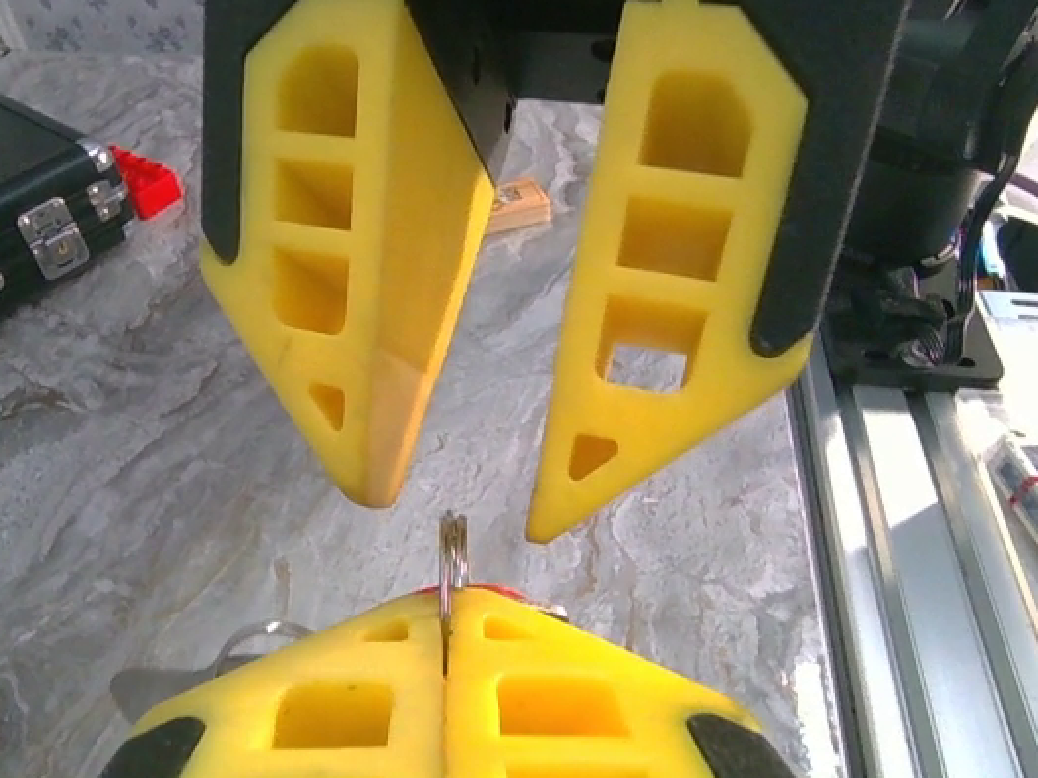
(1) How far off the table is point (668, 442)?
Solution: 19.9 cm
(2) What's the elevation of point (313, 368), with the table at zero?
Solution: 19.9 cm
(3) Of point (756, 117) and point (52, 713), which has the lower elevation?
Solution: point (52, 713)
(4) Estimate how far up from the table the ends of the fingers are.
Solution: 17.8 cm
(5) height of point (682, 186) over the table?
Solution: 22.2 cm
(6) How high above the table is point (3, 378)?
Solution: 0.0 cm
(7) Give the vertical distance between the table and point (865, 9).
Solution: 23.7 cm
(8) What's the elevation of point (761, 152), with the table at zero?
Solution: 22.5 cm
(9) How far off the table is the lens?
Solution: 26.8 cm
